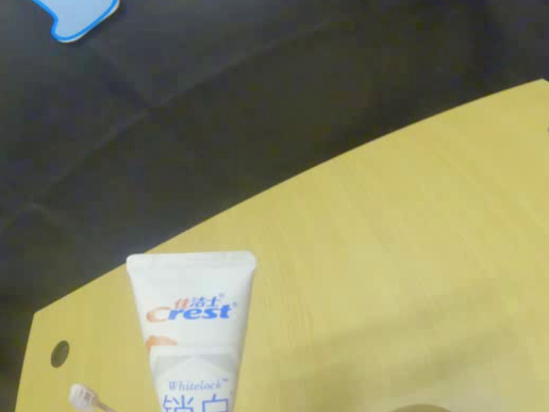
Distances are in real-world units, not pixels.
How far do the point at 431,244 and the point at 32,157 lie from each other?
0.64m

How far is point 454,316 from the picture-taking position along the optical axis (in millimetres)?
286

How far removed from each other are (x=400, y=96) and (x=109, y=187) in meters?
0.56

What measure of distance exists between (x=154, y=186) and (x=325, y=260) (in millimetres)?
354

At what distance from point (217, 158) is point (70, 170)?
0.27 meters

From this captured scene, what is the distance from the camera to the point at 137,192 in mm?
595

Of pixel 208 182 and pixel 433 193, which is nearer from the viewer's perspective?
pixel 433 193

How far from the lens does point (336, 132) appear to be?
0.59m

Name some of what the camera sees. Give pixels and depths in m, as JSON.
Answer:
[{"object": "desktop", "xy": [471, 248], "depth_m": 0.337}, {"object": "tube", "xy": [195, 333], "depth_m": 0.098}]

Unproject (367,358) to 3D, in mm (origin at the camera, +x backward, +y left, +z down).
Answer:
(-290, -97, 156)

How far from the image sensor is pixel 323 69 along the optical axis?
0.51 meters

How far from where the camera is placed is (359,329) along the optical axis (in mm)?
319

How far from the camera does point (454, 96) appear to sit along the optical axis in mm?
574

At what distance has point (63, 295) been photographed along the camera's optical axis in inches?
28.04

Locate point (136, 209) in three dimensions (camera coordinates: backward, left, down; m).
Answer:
(-0.617, 0.260, 0.001)

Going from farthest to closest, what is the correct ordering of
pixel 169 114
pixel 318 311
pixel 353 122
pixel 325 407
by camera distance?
pixel 353 122 → pixel 169 114 → pixel 318 311 → pixel 325 407

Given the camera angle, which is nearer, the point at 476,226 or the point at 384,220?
the point at 476,226

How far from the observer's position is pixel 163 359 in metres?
0.10
